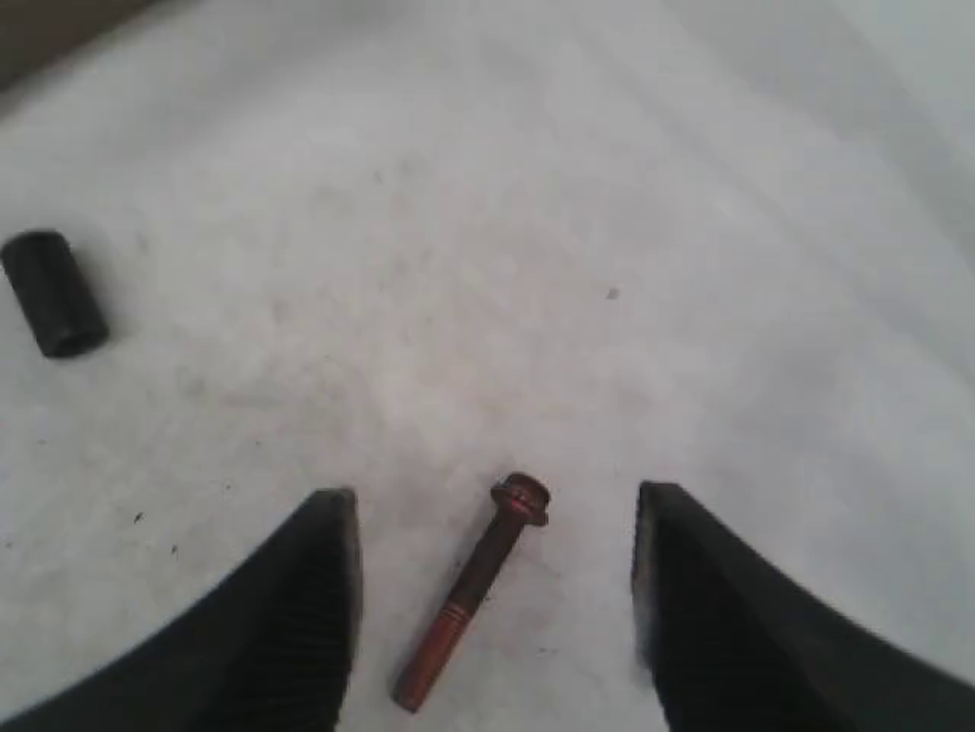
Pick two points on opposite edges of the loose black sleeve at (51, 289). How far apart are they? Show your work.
Actual span ≈ 3.5 cm
Edges: (26, 233), (82, 354)
Apparent span = √((82 - 26)² + (354 - 233)²) = 133 px
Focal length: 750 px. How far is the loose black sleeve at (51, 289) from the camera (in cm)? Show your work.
Depth = focal length · actual span / apparent span = 750 · 3.5 / 133 = 19.7 cm
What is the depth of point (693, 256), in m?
0.277
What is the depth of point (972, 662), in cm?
25.3
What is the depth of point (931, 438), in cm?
28.0
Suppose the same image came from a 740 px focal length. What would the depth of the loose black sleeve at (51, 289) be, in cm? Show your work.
Depth = focal length · actual span / apparent span = 740 · 3.5 / 133 = 19.5 cm
